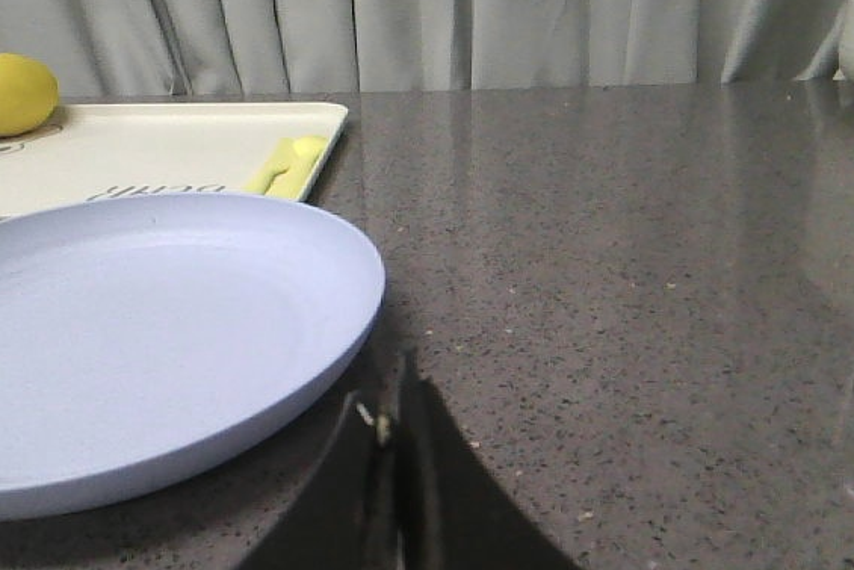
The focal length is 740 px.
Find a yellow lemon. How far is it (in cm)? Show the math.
Position in the image: (11, 91)
Endpoints: (9, 53), (9, 135)
Size in the image = 135 − 53 = 82 px
Real size ≈ 6.6 cm
Depth = focal length × real size / size in the image = 740 × 6.6 / 82 = 59.6 cm
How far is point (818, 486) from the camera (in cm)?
22.7
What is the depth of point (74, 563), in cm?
21.2
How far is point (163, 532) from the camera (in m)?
0.221
